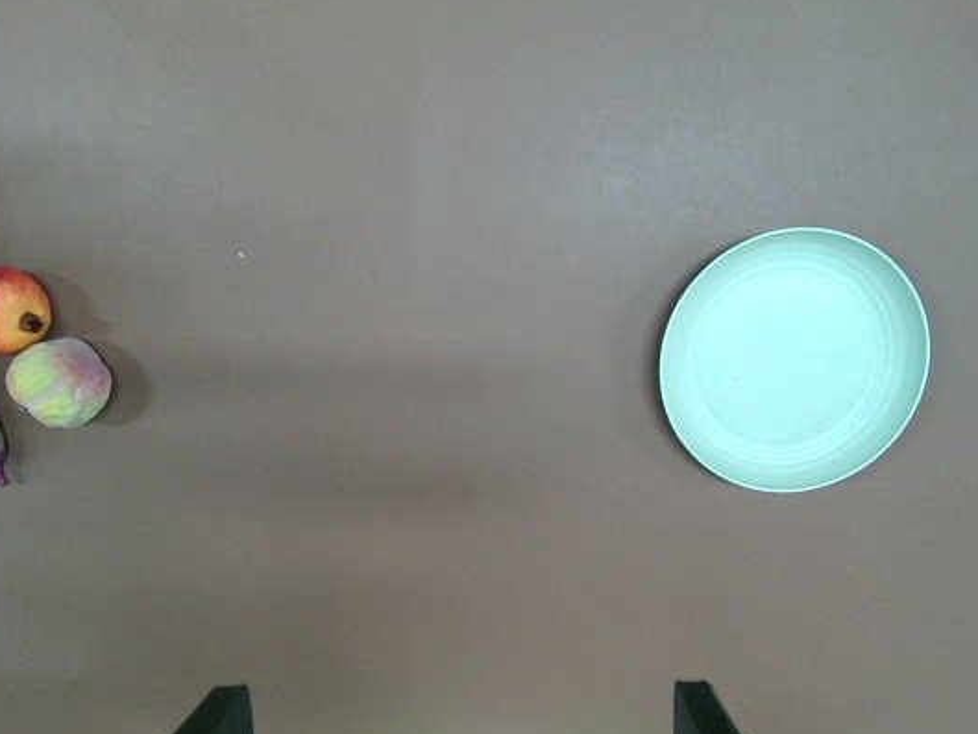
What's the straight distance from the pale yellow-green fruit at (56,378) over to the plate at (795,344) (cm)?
63.1 centimeters.
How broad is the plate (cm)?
22.2 centimeters.
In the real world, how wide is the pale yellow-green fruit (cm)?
7.4 centimeters.
